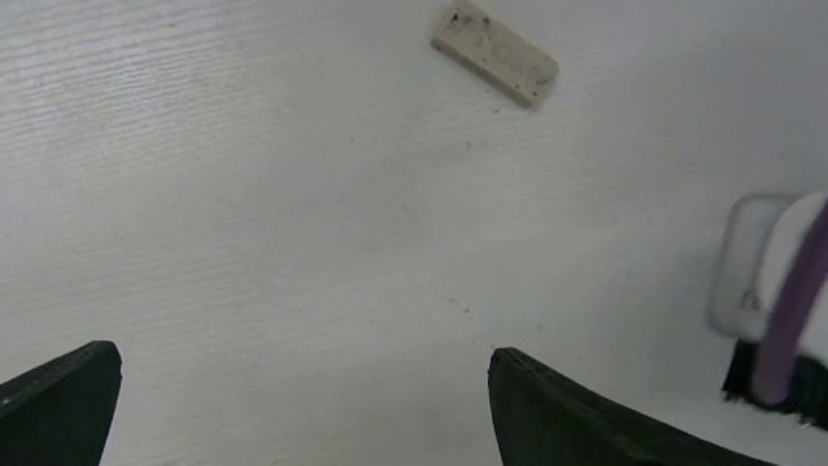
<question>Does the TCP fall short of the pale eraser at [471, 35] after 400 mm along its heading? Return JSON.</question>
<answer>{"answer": false}</answer>
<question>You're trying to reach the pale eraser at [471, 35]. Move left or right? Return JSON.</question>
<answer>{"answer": "right"}</answer>
